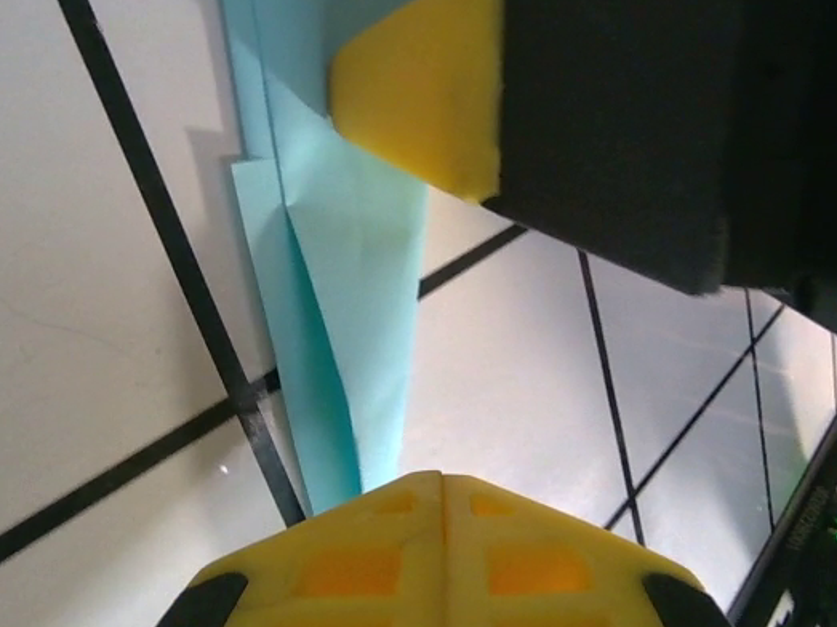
How much up or down, in tool terms, separates the jaws' aim from the paper @ 341,258?
Answer:
up: 0.023 m
How far forward, along the gripper's axis, is the paper @ 341,258 from the tips of the jaws?
Answer:
0.038 m
For the paper @ 341,258, what's the left/right correction for the gripper?
Answer:
left: 0.017 m
